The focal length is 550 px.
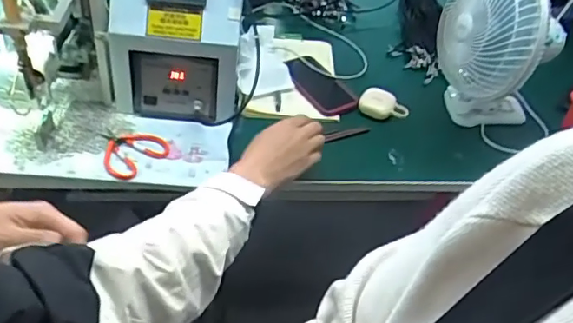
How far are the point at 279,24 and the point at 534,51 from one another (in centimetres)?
54.1

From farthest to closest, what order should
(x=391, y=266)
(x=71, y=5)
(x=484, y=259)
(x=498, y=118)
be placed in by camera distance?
(x=498, y=118), (x=71, y=5), (x=391, y=266), (x=484, y=259)

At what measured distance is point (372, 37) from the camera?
116.1 cm

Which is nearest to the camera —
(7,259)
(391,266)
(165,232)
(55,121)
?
(391,266)

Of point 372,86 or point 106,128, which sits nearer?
point 106,128

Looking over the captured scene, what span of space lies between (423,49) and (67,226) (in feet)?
2.524

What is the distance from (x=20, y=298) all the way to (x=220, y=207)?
0.250 m

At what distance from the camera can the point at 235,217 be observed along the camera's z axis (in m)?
0.648

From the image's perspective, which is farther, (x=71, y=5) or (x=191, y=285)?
(x=71, y=5)

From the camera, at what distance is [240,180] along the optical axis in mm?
698

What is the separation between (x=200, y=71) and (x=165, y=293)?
0.418m

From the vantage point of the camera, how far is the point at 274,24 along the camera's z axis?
44.85 inches

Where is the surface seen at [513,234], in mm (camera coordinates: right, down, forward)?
(99, 31, 241)

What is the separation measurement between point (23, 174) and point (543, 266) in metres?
0.761

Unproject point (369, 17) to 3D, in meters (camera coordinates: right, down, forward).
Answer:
(0.175, -0.302, 1.168)

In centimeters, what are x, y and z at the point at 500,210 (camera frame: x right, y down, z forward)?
(9.4, 2.2, 24.4)

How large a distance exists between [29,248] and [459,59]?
2.067 feet

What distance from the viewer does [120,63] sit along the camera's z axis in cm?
86.6

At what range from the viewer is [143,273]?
1.759 ft

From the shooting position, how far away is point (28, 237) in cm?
58.0

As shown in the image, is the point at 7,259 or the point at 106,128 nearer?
the point at 7,259

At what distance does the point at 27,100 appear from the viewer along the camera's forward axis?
0.855 metres

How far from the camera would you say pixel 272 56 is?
40.68 inches
